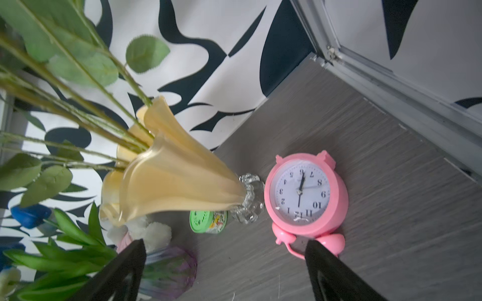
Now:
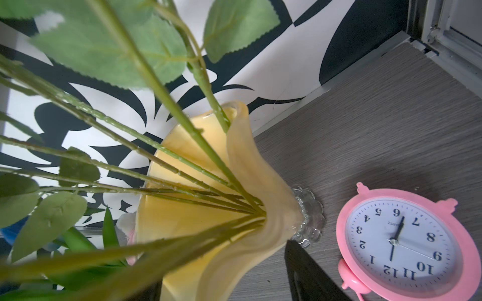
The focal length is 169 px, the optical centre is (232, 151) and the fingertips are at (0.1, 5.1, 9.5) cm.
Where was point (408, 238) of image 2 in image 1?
[307, 187]
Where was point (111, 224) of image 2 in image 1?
[95, 214]
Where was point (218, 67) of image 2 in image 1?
[182, 91]
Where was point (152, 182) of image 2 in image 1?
[119, 162]
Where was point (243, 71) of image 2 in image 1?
[200, 92]
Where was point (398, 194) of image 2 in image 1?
[298, 156]
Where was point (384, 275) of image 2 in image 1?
[295, 219]
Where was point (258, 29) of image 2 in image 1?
[162, 56]
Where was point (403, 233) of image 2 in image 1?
[304, 184]
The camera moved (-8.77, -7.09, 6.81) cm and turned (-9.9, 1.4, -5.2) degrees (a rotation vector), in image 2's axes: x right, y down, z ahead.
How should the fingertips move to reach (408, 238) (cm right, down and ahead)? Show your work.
Match in image 1: (307, 187)
Lens distortion: small
With the camera's turn undone = (307, 187) rotated by (9.9, -1.4, 5.2) degrees = (298, 163)
Disparity in x = 298 - 408 = -110 px
Pixels from centre = 298 - 232 = 66 px
Depth = (focal length · move right - pixels from centre · move ahead) / disparity = (169 · (-8.77) - 66 · 6.81) / (-110) = (-1482.13 - 449.46) / (-110) = -1931.59 / (-110) = 17.6 cm
Right of the camera ≈ 18.5 cm
Down from the camera ≈ 8.4 cm
Offset = (right, down, depth) - fingertips = (18.5, 8.4, 17.6) - (0.1, 5.1, 9.5) = (18.4, 3.3, 8.1) cm
Between the fingers? no
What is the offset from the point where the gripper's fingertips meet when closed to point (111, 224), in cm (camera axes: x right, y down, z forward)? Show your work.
Match in image 1: (95, 214)
Lens distortion: small
With the camera's turn undone = (95, 214) rotated by (9.9, -1.4, 5.2) degrees = (90, 171)
Disparity in y = 171 - 224 = -53 px
Pixels from centre = 171 - 151 = 20 px
Depth = (focal length · move down - pixels from centre · move ahead) / disparity = (169 · (-7.09) - 20 · 6.81) / (-53) = (-1198.21 - 136.2) / (-53) = -1334.41 / (-53) = 25.2 cm
Right of the camera ≈ -18.1 cm
Down from the camera ≈ 10.2 cm
Offset = (right, down, depth) - fingertips = (-18.1, 10.2, 25.2) - (0.1, 5.1, 9.5) = (-18.2, 5.1, 15.7) cm
Between the fingers? no
